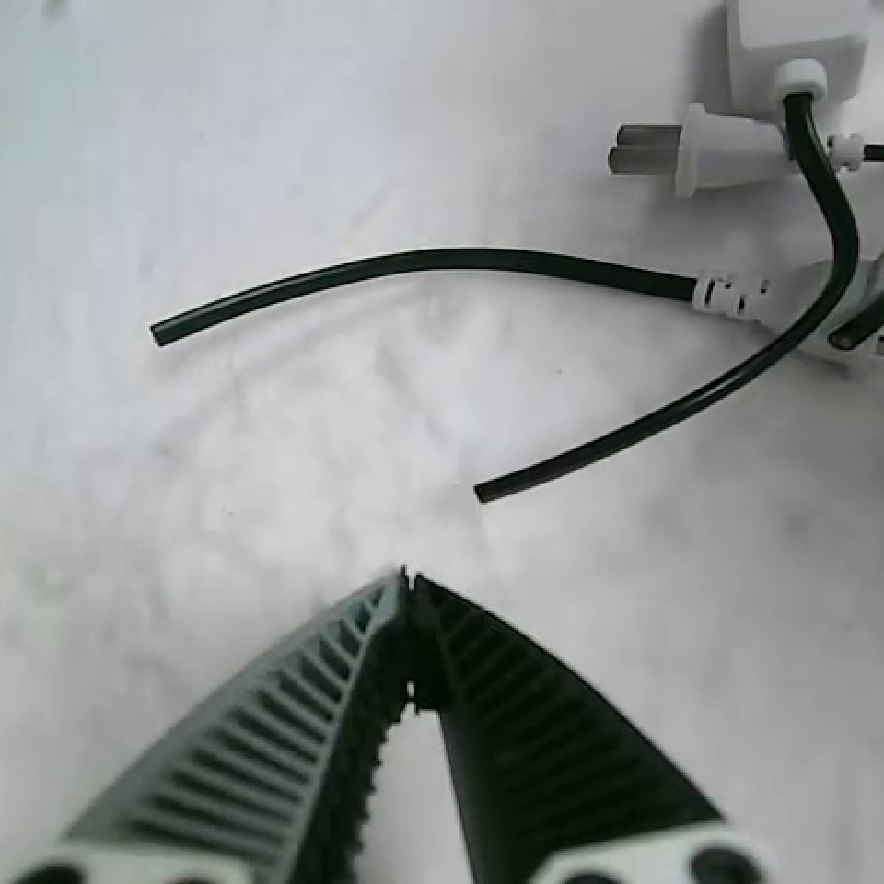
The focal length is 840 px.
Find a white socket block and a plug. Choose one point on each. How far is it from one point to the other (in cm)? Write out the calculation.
White socket block: pixel (787, 45), depth ~ 16.2 cm
Plug: pixel (772, 302), depth ~ 15.4 cm
Difference in the image plane ~ 5.1 cm
Depth difference = 16.2 - 15.4 = 0.8 cm
Straight-line distance = sqrt(difference in the image plane**2 + depth difference**2) = sqrt(5.1**2 + 0.8**2) = 5.2 cm
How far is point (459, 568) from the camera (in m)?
0.153
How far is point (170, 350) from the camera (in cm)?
18.1
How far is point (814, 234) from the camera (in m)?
0.157
